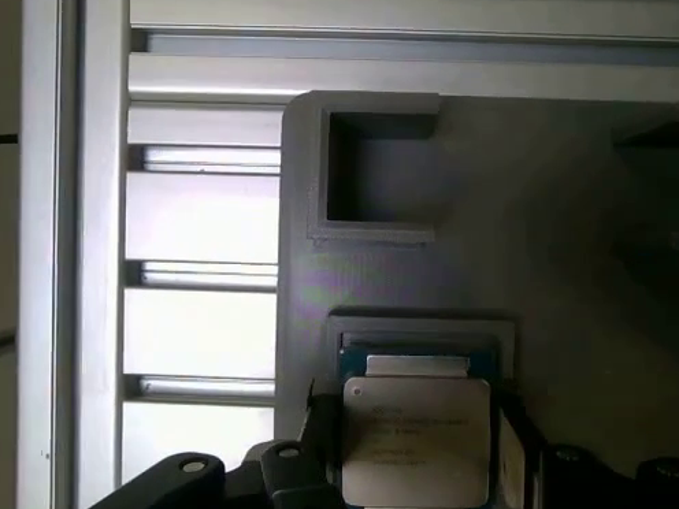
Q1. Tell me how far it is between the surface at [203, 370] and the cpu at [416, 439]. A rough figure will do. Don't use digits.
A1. Three inches

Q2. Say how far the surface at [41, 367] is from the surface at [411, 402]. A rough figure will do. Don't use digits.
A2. Five inches

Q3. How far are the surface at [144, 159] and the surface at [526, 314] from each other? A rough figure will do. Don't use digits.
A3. Five inches

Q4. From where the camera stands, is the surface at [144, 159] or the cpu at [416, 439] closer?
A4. The cpu at [416, 439]

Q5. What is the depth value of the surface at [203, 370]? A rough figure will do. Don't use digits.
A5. Seven inches

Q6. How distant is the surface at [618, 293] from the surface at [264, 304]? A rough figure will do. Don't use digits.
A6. Five inches

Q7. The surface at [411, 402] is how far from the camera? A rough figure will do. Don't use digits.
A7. Six inches

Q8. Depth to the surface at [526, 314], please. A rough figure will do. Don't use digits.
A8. Seven inches

